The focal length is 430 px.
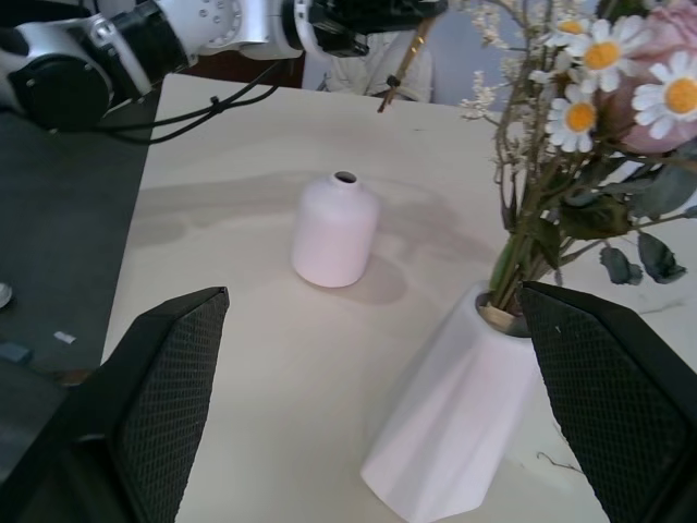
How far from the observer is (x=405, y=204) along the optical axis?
530 mm

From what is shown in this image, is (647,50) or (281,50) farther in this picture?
(281,50)

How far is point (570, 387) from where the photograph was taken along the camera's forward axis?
0.081 meters

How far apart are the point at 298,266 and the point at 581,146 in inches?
11.00

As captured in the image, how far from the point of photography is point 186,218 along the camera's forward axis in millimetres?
432

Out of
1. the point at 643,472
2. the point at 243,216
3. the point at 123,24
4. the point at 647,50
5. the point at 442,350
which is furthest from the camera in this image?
the point at 243,216

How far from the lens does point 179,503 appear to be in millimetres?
72

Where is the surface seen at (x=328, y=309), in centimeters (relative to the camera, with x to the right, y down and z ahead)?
(-1.1, 4.4, 37.5)

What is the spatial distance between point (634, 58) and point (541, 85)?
3.2 centimetres

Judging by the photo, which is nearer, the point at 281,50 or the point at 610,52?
the point at 610,52

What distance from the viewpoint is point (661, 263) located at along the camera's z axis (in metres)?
0.171

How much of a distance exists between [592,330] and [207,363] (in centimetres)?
7.3

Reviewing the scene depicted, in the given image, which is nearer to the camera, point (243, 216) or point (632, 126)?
point (632, 126)

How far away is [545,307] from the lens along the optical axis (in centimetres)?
9.1

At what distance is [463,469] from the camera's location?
0.744 feet

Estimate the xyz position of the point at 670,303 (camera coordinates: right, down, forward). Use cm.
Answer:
(36.1, 4.9, 46.2)

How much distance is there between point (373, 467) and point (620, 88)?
232 millimetres

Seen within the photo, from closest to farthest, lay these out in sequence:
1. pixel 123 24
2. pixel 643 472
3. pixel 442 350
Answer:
pixel 643 472, pixel 442 350, pixel 123 24

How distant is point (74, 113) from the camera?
0.290 meters

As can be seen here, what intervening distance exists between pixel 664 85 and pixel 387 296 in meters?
0.296

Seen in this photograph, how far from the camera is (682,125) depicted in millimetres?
128

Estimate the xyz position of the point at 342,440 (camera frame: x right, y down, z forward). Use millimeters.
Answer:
(1, 120, 281)

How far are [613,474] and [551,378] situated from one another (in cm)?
2.2
